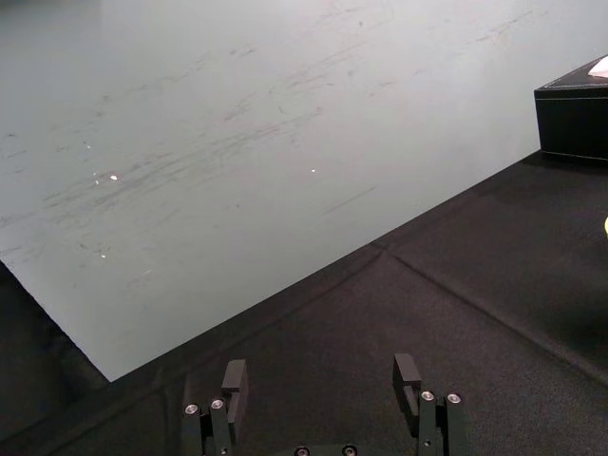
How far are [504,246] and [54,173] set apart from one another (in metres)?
0.675

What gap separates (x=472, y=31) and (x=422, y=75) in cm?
12.7

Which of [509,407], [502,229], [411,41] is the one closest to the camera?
[509,407]

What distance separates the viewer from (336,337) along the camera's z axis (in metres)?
0.403

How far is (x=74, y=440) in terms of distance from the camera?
0.457 m

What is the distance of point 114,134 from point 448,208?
54.6 cm

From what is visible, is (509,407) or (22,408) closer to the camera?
(509,407)

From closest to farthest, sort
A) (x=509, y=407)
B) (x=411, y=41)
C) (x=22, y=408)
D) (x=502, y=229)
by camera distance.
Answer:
(x=509, y=407), (x=502, y=229), (x=22, y=408), (x=411, y=41)

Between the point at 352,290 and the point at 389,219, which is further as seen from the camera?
the point at 389,219

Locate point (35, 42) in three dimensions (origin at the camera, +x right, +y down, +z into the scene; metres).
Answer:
(-0.423, -0.290, 0.582)

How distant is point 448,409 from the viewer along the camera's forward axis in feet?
0.398

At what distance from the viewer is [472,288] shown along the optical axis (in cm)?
36.3

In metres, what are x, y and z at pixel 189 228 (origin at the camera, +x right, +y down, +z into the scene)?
(-0.215, 0.001, 0.689)

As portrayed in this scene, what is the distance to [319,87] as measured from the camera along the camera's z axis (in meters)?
0.677

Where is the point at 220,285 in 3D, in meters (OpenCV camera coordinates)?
(-0.168, 0.111, 0.732)

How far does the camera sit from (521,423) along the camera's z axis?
226 mm

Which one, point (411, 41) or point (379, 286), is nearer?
point (379, 286)

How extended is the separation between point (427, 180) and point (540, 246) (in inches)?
16.91

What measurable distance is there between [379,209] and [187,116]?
40.2 cm

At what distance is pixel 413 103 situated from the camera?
28.54 inches

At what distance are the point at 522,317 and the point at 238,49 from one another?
57.8 centimetres

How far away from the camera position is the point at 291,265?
0.755 meters

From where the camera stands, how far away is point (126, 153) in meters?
0.636
